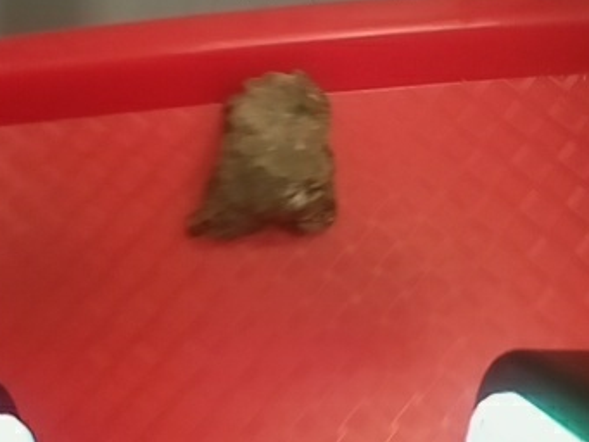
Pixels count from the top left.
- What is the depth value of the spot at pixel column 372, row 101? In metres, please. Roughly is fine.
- 0.15 m
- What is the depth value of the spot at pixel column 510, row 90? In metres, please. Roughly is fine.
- 0.15 m
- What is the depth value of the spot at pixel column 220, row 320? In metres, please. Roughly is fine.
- 0.14 m
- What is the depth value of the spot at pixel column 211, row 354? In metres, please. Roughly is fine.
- 0.14 m
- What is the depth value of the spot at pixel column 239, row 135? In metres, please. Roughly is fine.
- 0.12 m
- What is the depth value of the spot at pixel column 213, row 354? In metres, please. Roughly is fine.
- 0.14 m
